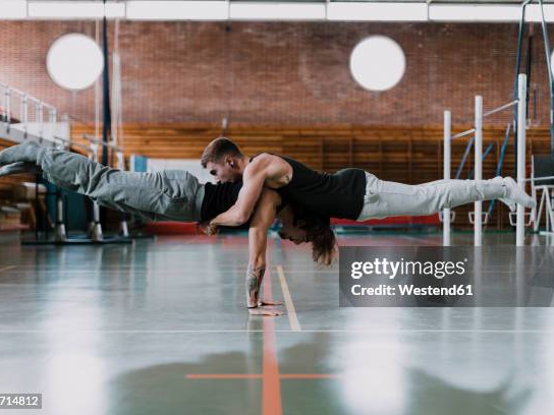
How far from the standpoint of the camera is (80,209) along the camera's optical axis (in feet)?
43.7

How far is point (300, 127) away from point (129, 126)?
12.8 ft

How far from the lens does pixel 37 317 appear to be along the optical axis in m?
2.83

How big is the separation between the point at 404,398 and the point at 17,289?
297 centimetres

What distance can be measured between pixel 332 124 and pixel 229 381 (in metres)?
12.6

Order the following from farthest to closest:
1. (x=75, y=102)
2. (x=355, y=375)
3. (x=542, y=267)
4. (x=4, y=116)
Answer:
(x=75, y=102) → (x=4, y=116) → (x=542, y=267) → (x=355, y=375)

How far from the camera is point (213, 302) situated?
10.9 ft

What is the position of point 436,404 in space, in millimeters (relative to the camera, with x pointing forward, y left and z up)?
(1580, -415, -513)

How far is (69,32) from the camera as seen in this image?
13790mm

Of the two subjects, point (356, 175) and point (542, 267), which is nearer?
point (356, 175)

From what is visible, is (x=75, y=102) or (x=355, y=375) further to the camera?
(x=75, y=102)

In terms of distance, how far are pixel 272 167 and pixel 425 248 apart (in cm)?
480

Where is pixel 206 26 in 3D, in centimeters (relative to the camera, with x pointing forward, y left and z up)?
(1393, 162, 414)

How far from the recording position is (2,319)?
9.08ft

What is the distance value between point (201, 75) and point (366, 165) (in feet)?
14.2

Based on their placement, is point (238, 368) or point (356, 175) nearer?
point (238, 368)

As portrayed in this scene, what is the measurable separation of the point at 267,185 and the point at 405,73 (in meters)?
12.0

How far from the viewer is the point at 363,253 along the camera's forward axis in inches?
275

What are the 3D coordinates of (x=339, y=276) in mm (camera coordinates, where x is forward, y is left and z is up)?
(4609, -475, -521)

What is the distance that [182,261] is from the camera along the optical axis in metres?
5.93

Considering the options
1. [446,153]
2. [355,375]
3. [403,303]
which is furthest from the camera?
[446,153]

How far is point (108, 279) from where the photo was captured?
174 inches

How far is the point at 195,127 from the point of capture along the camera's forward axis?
13.9m
